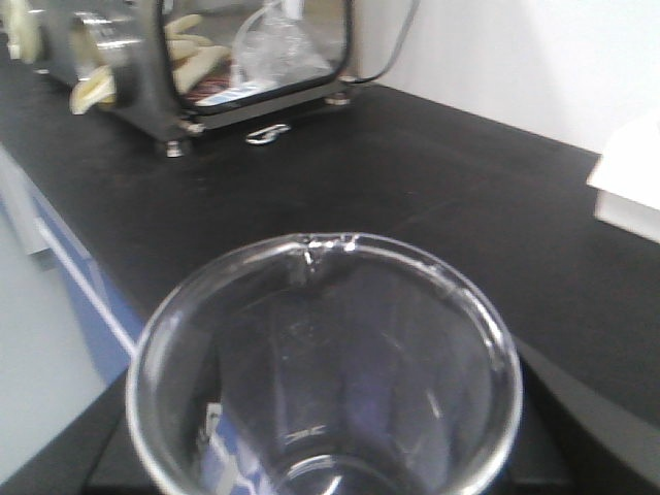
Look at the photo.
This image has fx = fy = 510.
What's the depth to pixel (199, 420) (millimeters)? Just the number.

103

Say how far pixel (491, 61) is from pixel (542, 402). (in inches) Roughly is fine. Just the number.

37

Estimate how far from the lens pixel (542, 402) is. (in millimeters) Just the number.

92

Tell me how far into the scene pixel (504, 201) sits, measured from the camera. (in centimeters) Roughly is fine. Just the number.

71

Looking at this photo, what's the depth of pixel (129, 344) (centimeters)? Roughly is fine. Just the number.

81

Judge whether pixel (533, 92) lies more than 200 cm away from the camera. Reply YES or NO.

NO

